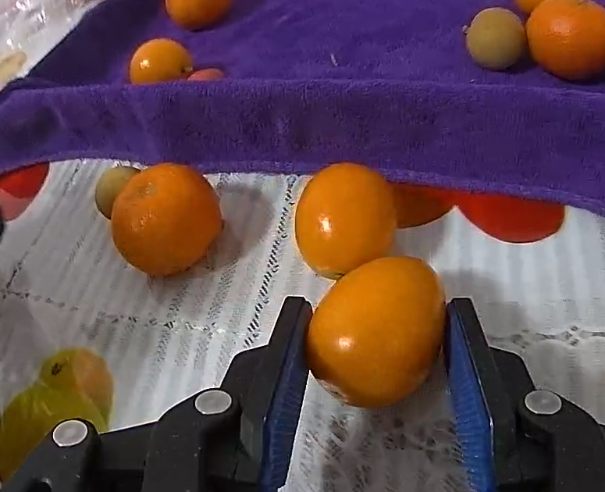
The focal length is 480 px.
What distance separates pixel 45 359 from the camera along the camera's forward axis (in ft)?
0.53

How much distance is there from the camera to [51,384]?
15.4 cm

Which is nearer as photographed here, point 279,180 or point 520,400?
point 520,400

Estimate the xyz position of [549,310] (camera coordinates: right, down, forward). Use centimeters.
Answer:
(7.0, 2.0, 12.6)

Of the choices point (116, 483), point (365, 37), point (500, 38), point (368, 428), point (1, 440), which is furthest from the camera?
point (365, 37)

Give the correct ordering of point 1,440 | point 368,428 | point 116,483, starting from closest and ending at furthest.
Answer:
point 116,483
point 368,428
point 1,440

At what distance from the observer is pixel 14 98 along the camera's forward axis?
0.732ft

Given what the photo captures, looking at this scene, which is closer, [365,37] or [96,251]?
[96,251]

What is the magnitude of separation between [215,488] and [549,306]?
105 millimetres

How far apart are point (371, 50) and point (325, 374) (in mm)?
167

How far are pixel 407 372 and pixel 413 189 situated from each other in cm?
8.2

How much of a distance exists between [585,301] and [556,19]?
11.6cm

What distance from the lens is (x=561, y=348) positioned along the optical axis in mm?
118

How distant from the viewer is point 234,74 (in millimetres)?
232

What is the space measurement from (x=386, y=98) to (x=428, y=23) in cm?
10.6

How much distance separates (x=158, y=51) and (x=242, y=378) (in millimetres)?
184

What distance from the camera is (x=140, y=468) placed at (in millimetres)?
73

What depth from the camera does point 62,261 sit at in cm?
19.1

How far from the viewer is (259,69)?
0.23m

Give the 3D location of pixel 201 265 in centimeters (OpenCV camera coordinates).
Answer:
(-3.6, 0.8, 17.1)

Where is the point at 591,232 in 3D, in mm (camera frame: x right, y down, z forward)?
(93, -2, 136)

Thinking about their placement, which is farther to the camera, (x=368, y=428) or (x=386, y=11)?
(x=386, y=11)

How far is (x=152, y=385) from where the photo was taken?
14.7 cm
